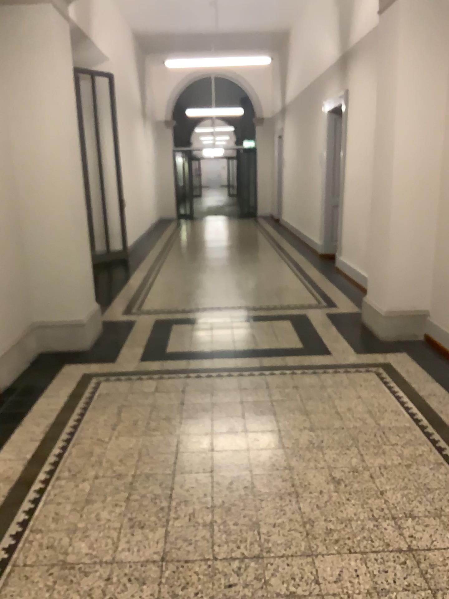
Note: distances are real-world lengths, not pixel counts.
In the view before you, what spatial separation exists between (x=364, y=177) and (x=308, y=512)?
351 centimetres

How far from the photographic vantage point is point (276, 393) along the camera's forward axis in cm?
353

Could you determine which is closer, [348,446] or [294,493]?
[294,493]

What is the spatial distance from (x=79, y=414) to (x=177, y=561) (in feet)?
4.89

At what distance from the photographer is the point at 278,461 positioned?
2693 mm

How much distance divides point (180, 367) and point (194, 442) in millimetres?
1185

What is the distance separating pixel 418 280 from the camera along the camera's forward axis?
14.3 feet

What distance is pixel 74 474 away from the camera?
8.55 feet

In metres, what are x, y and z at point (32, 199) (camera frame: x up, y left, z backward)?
(0.76, 1.55, -4.09)

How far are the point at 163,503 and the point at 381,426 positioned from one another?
1400 millimetres

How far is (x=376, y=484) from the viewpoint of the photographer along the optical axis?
247cm

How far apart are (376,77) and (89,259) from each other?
3040 mm

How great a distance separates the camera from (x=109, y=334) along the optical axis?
4844 mm

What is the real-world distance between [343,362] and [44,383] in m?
2.30

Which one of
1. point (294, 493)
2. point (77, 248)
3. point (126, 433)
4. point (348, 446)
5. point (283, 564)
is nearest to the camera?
point (283, 564)

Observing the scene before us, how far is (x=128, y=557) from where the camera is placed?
2049 mm

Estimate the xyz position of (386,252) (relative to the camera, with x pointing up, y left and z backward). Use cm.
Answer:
(36, -145, -452)

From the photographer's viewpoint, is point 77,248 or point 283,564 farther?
point 77,248

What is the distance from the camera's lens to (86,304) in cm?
466

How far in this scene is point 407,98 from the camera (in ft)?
13.5

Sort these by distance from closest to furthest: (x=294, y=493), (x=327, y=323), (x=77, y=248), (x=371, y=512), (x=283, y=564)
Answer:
(x=283, y=564), (x=371, y=512), (x=294, y=493), (x=77, y=248), (x=327, y=323)

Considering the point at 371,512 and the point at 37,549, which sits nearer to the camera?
the point at 37,549

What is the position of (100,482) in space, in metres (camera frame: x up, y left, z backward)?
(-0.95, 0.62, -2.54)
